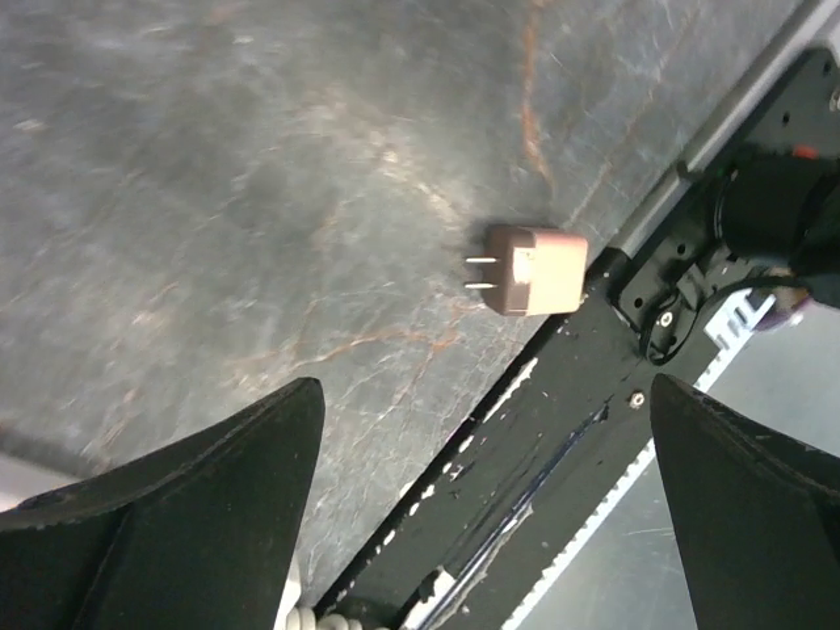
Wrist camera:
1. What depth would a depth sensor at the camera report for the plug (metres)? Tell me briefly.
The plug sits about 0.269 meters away.
2. Width of the plug greater than 0.03 meters? Reply YES or NO.
YES
